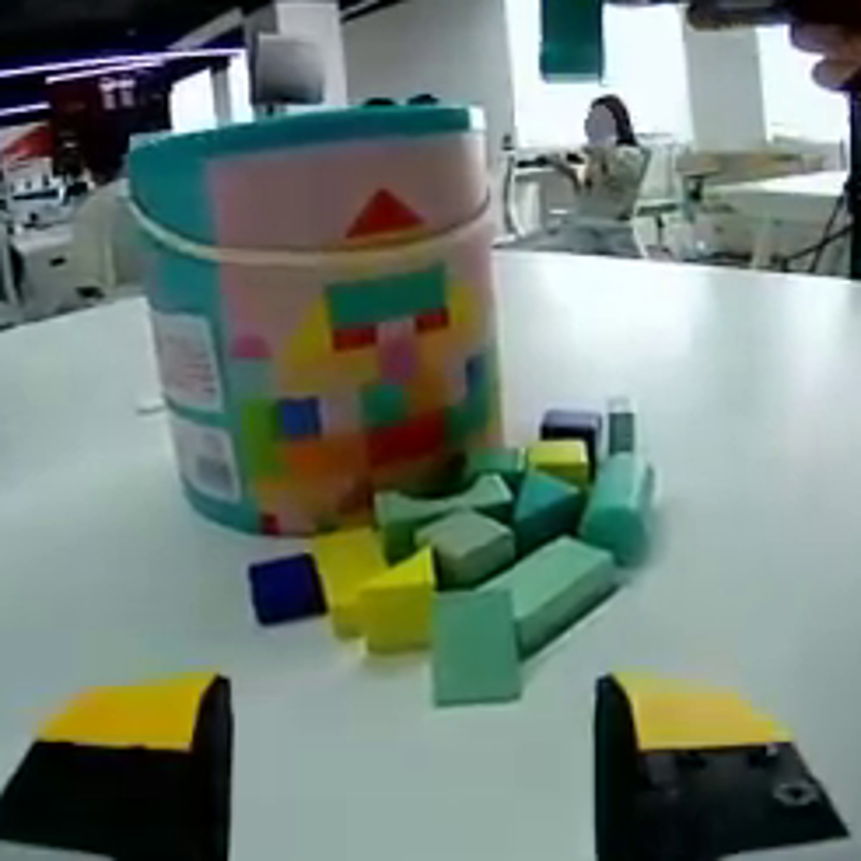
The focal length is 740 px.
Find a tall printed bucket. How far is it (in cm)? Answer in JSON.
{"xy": [320, 281], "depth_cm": 32.5}
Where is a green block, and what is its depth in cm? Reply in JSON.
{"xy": [474, 631], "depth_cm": 24.8}
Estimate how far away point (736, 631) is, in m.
0.247
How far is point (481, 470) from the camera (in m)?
0.350
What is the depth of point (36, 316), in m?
2.859
